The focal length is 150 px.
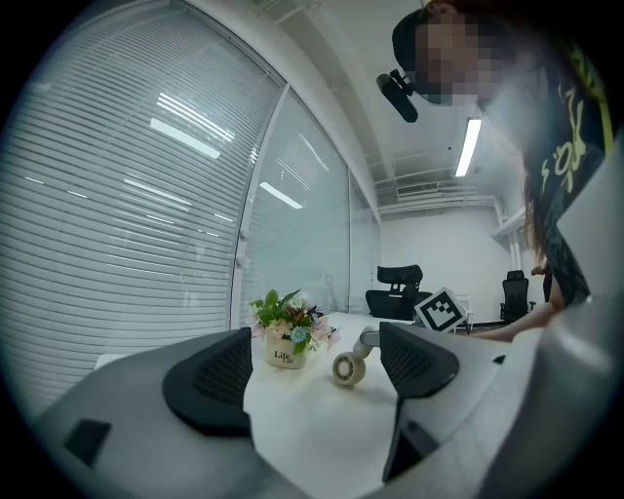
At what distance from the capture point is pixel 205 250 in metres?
0.390

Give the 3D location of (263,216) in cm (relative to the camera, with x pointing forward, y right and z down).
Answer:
(59.4, -20.7, -14.3)

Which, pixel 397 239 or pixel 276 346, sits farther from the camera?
pixel 397 239

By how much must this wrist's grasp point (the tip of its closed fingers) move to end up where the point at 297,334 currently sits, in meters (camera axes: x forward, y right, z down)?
(0.185, -0.041, 0.132)

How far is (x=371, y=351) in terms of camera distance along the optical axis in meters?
0.423

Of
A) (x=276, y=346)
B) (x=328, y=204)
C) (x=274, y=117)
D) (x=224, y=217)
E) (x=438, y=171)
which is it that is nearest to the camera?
(x=276, y=346)

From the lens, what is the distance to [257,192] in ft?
1.871

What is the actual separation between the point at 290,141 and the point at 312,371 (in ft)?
3.528

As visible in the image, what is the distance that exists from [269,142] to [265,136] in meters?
0.038

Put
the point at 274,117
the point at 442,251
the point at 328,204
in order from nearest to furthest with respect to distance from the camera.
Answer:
1. the point at 274,117
2. the point at 328,204
3. the point at 442,251

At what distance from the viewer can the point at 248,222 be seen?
51.0 cm

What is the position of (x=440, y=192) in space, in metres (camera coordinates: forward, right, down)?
(2.404, 2.694, -1.230)

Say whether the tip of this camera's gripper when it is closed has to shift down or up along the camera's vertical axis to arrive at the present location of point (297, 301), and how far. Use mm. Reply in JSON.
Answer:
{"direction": "down", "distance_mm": 71}

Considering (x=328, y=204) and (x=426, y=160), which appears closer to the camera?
(x=328, y=204)

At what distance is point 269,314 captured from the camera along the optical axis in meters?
0.348

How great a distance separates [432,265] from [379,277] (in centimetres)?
256.6

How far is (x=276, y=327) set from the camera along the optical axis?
0.330m

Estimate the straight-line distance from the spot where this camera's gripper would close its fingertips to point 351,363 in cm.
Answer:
24.1

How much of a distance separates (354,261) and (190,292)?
4.617 ft

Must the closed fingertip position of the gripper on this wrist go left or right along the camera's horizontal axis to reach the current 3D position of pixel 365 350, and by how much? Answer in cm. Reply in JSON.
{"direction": "right", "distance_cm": 9.7}

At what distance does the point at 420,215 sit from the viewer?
9.779 ft

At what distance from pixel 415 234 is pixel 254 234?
3.562 m

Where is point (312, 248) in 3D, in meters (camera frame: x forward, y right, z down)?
(0.885, -0.002, -0.015)

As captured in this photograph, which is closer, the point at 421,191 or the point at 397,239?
the point at 421,191

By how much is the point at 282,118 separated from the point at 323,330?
3.624 feet

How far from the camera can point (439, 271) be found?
2547 millimetres

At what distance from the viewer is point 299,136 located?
33.51 inches
